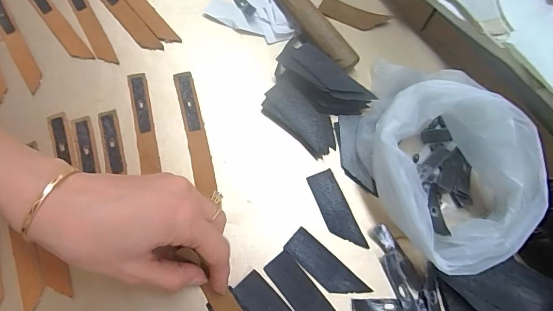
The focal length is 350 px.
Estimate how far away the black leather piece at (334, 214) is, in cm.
27.9
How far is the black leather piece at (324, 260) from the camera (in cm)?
26.3
